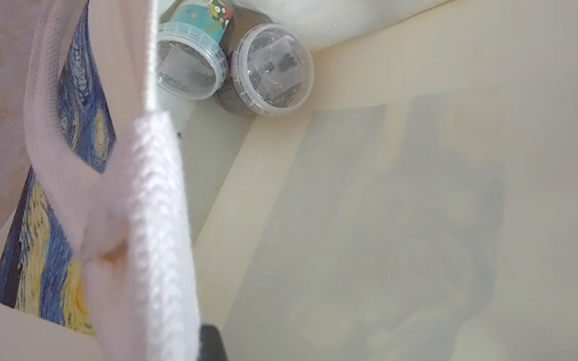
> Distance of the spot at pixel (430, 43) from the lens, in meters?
0.338 m
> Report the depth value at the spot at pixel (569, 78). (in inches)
11.2 in
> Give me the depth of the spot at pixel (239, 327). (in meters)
0.322 m
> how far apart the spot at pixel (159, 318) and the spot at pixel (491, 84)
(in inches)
11.2 in
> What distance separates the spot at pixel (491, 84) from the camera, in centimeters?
30.8 cm
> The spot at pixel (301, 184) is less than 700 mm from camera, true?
yes
